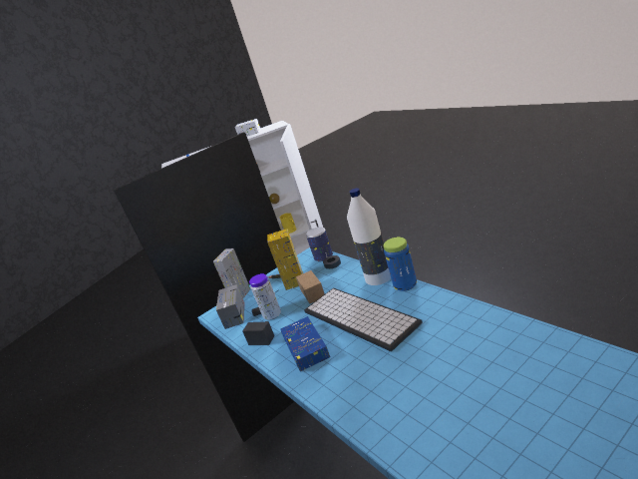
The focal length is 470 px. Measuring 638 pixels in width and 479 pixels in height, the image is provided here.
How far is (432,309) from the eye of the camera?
129.0 centimetres

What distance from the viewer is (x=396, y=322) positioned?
1262mm

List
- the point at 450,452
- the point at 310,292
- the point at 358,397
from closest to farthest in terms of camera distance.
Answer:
the point at 450,452
the point at 358,397
the point at 310,292

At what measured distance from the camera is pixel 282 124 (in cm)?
275.2

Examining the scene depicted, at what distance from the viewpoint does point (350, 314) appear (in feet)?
4.432

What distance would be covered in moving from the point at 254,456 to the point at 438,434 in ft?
4.516

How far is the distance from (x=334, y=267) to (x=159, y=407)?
1.535 m

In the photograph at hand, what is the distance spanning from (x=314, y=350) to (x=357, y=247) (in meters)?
0.369

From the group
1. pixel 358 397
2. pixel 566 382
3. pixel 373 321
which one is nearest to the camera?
pixel 566 382

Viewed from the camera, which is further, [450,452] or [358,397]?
[358,397]

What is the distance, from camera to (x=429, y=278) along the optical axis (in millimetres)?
2896

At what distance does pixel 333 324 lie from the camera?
1351 mm

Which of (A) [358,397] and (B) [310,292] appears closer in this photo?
(A) [358,397]

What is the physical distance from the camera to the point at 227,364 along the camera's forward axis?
203.3 centimetres

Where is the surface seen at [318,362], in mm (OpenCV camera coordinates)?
(-1, 323, 1230)

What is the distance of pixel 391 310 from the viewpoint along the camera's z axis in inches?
51.62

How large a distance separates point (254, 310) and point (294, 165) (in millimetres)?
1195

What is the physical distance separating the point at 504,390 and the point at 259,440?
146.9 cm

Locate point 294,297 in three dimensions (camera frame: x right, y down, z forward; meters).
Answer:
(-0.081, 0.194, 1.556)

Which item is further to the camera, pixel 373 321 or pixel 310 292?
pixel 310 292

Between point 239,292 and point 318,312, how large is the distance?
0.327m

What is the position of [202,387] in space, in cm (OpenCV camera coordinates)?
(-64.5, 82.3, 260.3)

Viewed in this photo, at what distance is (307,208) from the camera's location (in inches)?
102.35
